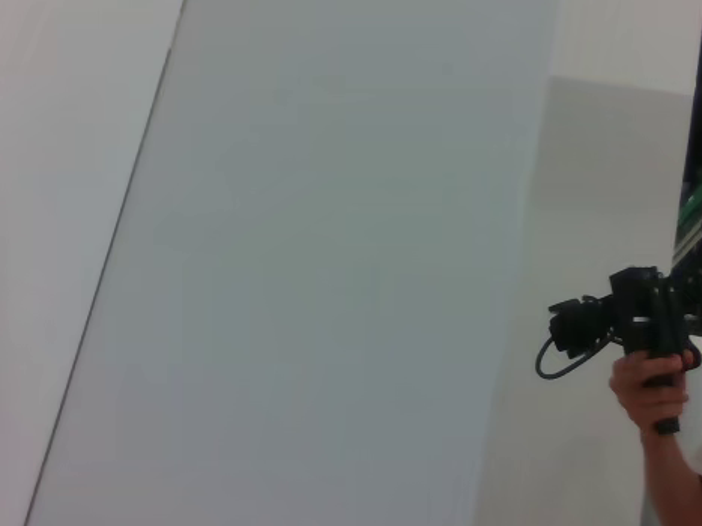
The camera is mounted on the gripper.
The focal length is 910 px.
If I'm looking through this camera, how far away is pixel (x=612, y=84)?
1.95 meters
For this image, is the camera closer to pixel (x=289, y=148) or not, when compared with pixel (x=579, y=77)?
Yes
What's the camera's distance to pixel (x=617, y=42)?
1.98 meters
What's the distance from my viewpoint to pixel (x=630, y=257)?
1.83 meters
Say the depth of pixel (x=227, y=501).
0.80 meters
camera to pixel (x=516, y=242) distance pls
0.87 meters
